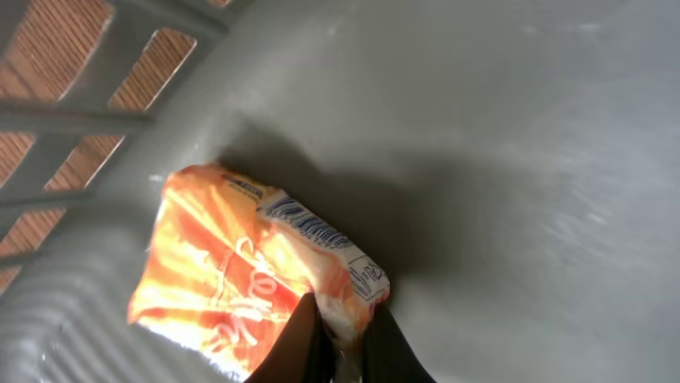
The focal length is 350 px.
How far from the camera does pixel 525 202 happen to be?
9.6 centimetres

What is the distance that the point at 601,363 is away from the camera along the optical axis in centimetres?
10.0

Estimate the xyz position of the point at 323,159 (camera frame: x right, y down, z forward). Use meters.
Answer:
(-0.006, -0.010, 0.107)

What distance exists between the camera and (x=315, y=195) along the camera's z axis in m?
0.110

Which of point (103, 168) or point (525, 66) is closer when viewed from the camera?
point (525, 66)

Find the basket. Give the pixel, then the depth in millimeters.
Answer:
(510, 127), 93 millimeters

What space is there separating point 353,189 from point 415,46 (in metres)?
0.044

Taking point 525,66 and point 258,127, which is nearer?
point 525,66

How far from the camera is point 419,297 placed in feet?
0.358

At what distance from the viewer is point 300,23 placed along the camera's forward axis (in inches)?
3.93

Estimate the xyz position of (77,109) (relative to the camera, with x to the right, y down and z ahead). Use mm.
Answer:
(-63, -20, 81)

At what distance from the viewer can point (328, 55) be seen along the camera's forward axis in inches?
3.93

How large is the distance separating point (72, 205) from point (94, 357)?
8.2 centimetres

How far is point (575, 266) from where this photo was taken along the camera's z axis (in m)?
0.096

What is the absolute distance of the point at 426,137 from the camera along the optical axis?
0.098 m

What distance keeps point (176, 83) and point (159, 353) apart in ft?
0.362

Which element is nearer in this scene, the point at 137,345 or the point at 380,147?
the point at 380,147

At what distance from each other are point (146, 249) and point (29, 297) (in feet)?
0.208
